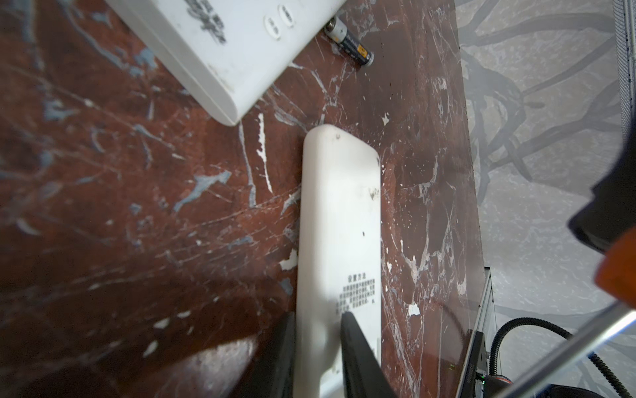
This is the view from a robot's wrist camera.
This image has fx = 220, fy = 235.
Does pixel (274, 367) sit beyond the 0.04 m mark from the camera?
Yes.
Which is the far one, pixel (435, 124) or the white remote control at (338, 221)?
Pixel (435, 124).
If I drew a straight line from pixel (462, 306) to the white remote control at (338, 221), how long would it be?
Approximately 0.337 m.
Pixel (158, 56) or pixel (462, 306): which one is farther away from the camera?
Pixel (462, 306).
